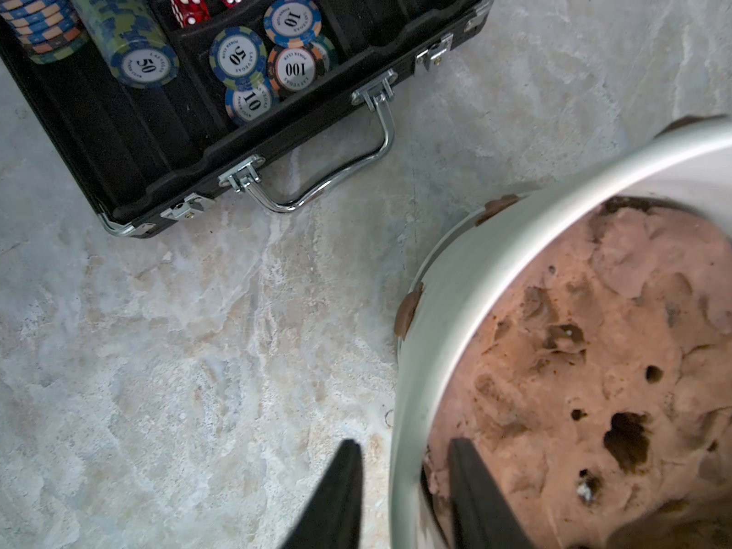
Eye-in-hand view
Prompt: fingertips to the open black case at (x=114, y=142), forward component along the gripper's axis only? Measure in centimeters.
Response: 17.1 centimeters.

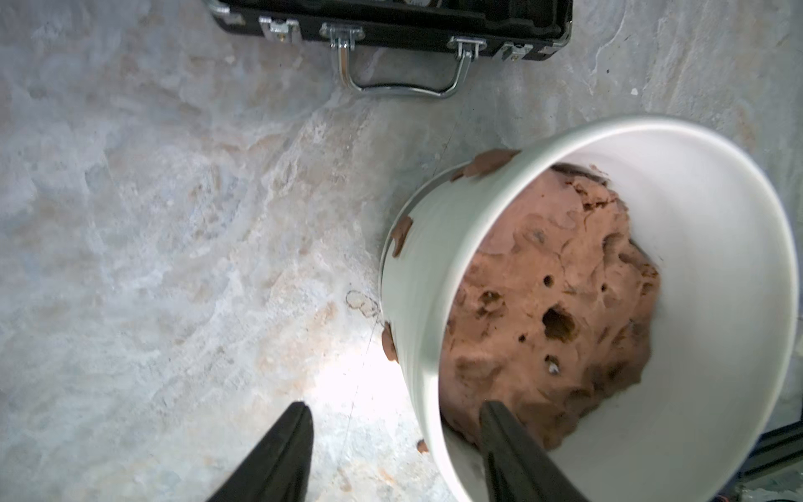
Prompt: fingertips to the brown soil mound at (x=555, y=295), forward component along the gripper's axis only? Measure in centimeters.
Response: 8.9 centimeters.

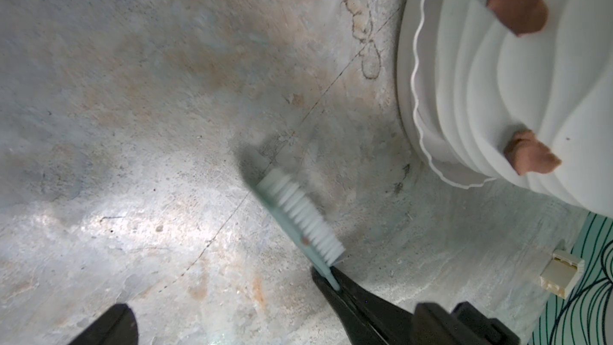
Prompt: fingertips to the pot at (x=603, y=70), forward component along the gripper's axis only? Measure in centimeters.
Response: 5.2 centimeters.

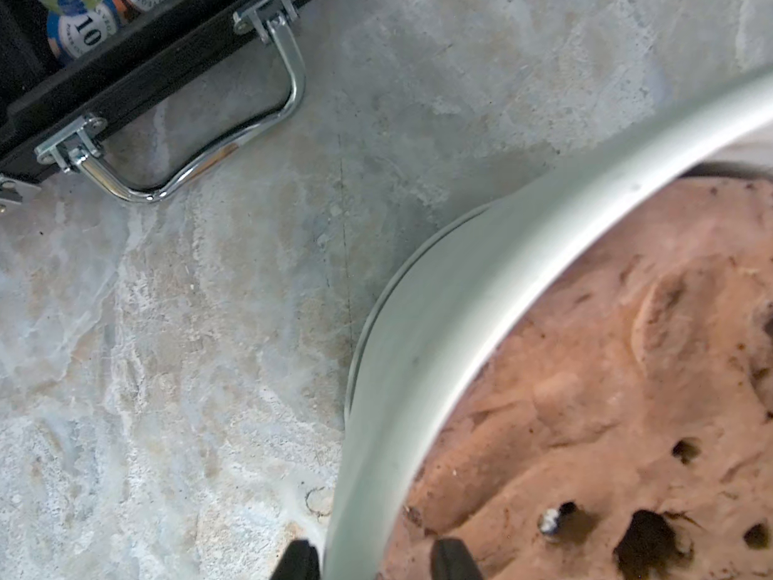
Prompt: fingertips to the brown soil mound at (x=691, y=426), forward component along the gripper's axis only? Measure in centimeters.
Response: 2.6 centimeters.

